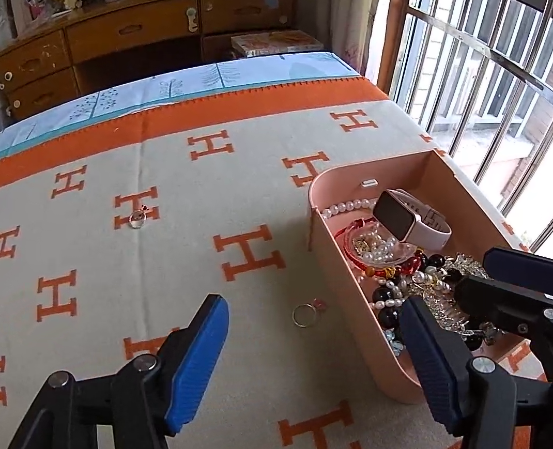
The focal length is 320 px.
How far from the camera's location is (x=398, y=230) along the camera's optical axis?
216 mm

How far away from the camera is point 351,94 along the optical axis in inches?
16.15

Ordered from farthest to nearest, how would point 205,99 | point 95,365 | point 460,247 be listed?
point 205,99 > point 460,247 > point 95,365

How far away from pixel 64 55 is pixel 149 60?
0.355 meters

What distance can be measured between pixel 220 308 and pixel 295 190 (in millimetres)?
189

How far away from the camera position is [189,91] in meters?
0.428

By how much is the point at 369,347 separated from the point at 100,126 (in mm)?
413

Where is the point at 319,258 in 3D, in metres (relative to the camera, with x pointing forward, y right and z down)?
(0.232, 0.032, 0.025)

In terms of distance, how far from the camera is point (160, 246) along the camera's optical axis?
250 mm

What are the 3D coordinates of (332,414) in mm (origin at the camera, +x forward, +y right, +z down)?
(168, 31, 116)

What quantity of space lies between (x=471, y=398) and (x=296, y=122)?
0.344 metres

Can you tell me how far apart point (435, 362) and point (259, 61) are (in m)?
0.530

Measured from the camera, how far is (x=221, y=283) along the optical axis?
0.750 ft

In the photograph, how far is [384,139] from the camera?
0.342 metres

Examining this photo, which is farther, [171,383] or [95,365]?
[95,365]

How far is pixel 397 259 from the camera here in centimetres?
21.7

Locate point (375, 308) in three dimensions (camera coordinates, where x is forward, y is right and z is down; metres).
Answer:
(0.200, 0.065, 0.057)

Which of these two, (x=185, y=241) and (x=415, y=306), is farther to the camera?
(x=185, y=241)

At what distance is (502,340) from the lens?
6.73 inches

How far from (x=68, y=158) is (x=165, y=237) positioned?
0.683 ft

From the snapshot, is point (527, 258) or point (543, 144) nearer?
point (527, 258)

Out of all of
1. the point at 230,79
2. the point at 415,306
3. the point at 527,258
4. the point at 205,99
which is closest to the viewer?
the point at 415,306

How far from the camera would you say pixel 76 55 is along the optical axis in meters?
0.851
